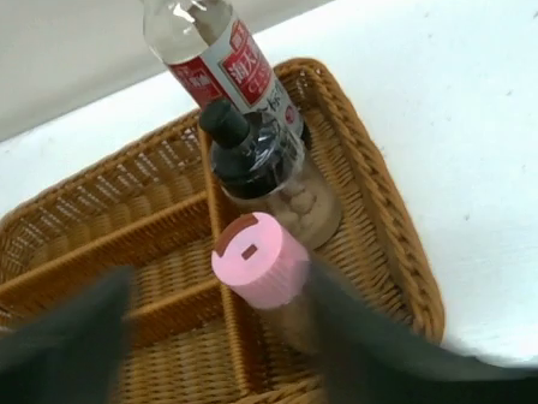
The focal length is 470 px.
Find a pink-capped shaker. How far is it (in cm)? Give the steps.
Location: (261, 262)
Endpoints: (253, 307), (306, 250)
Size in pixels = sqrt((306 - 253)**2 + (307 - 250)**2) = 78 px
True size ~ 4.4 cm
Distance = focal length * true size / size in pixels = 470 * 4.4 / 78 = 26.5 cm
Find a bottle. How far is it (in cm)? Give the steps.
Location: (195, 33)
Endpoints: (158, 58), (232, 8)
Size in pixels = sqrt((232 - 158)**2 + (58 - 8)**2) = 89 px
True size ~ 6.0 cm
Distance = focal length * true size / size in pixels = 470 * 6.0 / 89 = 31.7 cm
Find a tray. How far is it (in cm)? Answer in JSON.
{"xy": [210, 385], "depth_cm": 35.4}
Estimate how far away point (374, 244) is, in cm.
34.8
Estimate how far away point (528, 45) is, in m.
0.389
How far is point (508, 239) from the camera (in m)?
0.314
